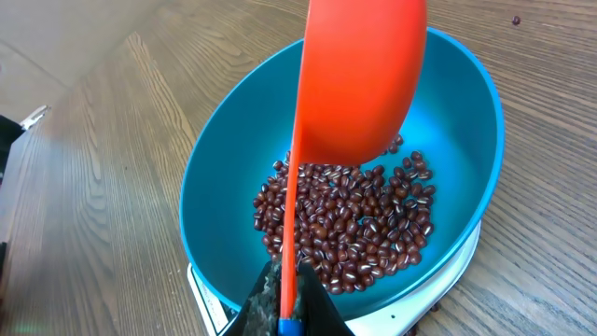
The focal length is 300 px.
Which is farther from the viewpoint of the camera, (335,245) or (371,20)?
(335,245)

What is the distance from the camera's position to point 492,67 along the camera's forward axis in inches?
9.57

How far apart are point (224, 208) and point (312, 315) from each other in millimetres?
146

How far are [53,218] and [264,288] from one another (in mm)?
536

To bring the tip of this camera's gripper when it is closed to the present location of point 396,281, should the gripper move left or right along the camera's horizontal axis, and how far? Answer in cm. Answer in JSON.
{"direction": "right", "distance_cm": 5.1}

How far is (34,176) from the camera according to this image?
0.59m

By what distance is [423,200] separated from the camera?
16.9cm

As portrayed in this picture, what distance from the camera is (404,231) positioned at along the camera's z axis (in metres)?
0.17

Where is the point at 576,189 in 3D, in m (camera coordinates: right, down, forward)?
(0.165, 0.013, 0.177)

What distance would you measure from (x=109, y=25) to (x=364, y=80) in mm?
878

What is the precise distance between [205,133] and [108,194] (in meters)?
0.31

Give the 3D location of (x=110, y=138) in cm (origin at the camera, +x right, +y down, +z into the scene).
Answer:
(-31.4, -4.7, 50.9)

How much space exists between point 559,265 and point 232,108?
214mm

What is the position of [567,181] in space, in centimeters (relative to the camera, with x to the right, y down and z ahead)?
(16.4, 0.9, 18.1)

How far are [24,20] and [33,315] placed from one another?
64.6cm

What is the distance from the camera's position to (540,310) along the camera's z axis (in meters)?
0.16

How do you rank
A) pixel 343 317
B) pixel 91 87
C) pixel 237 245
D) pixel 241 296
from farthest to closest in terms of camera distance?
pixel 91 87, pixel 237 245, pixel 241 296, pixel 343 317

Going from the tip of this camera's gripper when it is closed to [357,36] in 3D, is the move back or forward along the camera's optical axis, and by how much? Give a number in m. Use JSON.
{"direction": "back", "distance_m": 0.027}

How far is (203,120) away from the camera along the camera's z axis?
0.40m

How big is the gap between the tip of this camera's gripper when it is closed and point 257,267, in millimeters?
94

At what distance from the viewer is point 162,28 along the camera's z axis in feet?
2.18

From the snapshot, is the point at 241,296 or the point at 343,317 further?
the point at 241,296

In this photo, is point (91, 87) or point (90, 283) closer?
point (90, 283)

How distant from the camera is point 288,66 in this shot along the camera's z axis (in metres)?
0.21

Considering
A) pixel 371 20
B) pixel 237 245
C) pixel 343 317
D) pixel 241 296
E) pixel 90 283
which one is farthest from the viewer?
pixel 90 283

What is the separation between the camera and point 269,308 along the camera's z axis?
64 mm

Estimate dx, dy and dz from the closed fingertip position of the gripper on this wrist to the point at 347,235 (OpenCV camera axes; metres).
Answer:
(0.030, 0.005, 0.081)
